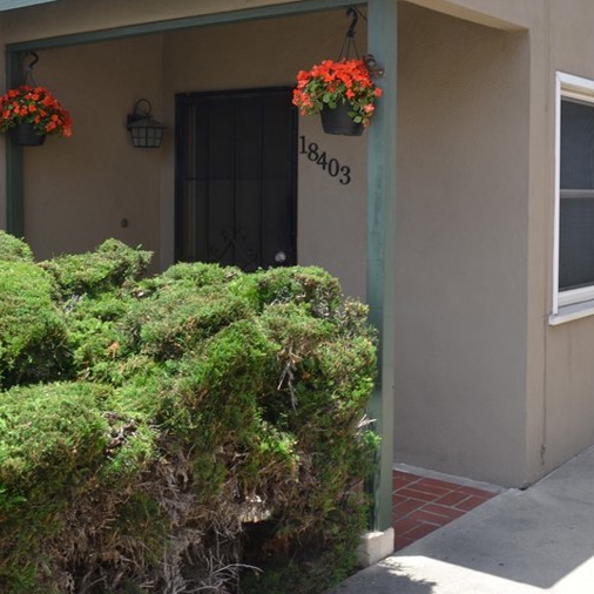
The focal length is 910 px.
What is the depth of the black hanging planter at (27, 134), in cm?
576.2
